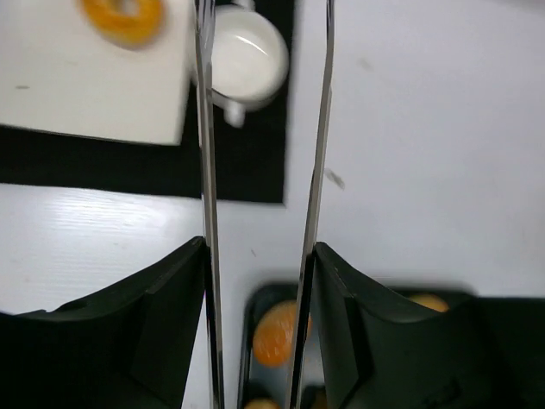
How far off is pixel (216, 134) from whoever took this picture (mm)?
409 mm
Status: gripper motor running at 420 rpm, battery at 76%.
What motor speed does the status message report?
420 rpm
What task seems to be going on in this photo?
A two-fingered gripper seems to be handling or getting ready to pick up items on a table.
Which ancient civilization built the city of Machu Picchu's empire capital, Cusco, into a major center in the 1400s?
The Inca made Cusco the capital of their empire.
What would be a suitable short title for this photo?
Gripper above a white table
Roughly how much farther back than pixel (24, 142) is pixel (492, 160) (mm)?
142 mm
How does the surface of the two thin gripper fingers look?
They look smooth, shiny and metallic, without any printed pattern.
